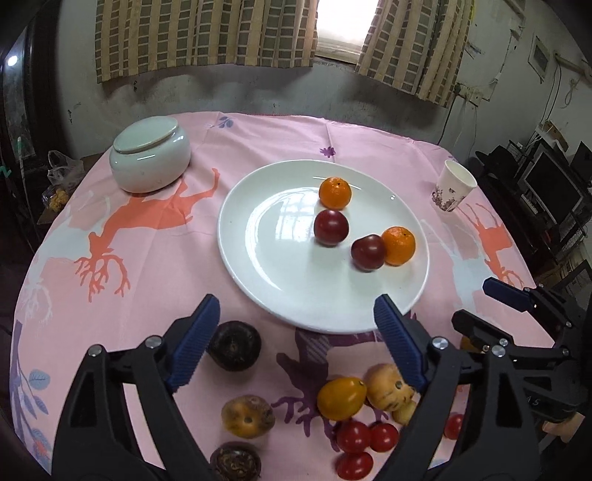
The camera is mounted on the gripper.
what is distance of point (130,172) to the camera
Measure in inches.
9.7 in
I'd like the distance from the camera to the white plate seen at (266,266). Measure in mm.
238 mm
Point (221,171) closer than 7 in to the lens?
no
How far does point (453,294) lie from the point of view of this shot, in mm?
250 mm
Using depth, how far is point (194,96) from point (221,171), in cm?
71.6 cm
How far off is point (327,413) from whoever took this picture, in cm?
13.7 cm
